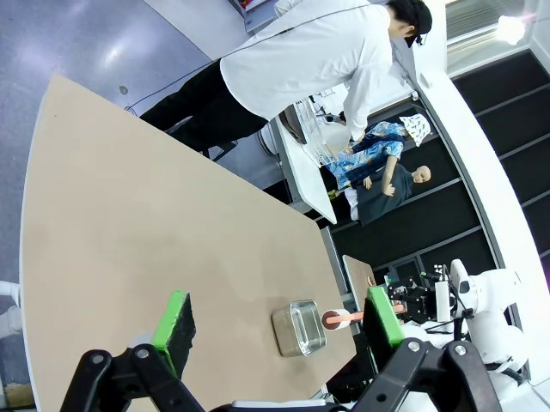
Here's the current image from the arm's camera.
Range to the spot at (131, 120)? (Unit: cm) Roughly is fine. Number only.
50
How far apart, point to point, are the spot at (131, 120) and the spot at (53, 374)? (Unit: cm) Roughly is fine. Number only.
42
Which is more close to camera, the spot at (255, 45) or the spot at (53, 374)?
spot at (53, 374)
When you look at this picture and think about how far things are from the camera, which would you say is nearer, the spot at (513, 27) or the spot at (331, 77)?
spot at (331, 77)
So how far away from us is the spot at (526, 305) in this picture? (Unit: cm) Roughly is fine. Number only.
222
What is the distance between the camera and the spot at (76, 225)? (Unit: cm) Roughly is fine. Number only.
33
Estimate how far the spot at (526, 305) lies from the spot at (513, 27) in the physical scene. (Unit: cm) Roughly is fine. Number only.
281
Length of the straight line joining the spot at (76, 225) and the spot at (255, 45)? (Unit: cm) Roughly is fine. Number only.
95
